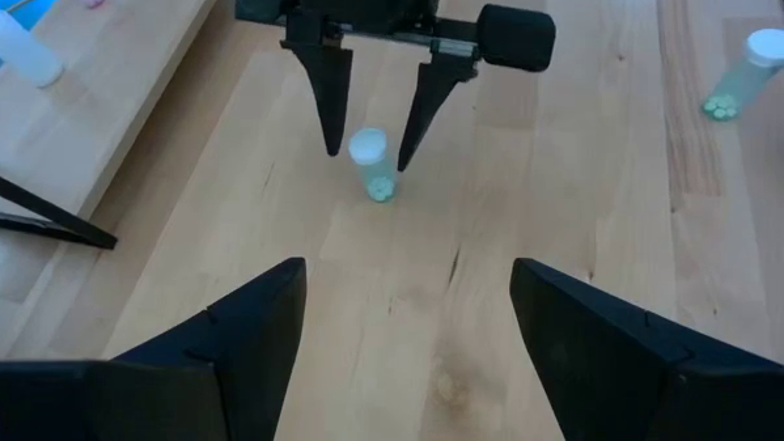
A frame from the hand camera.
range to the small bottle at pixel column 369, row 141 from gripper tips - 18.6 cm
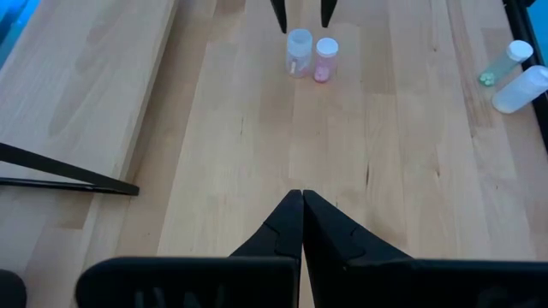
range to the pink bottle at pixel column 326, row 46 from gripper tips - 28.4 cm
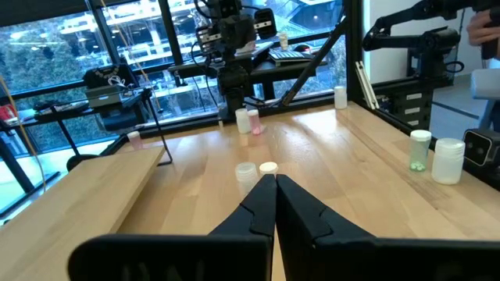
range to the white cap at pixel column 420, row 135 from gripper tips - 36.3 cm
